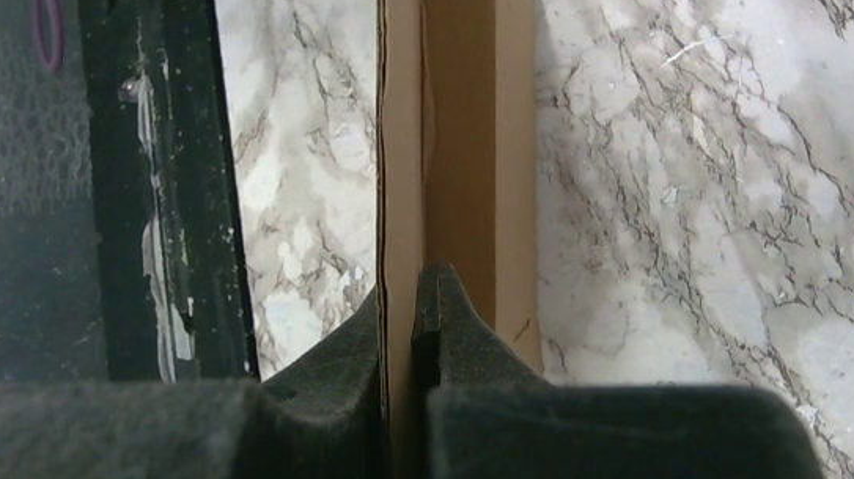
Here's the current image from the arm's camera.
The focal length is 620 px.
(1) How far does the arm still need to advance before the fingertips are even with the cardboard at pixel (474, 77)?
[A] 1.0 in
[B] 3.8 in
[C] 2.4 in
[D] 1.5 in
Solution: C
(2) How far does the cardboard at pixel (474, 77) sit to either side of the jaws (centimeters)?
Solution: Right: 1.5 cm.
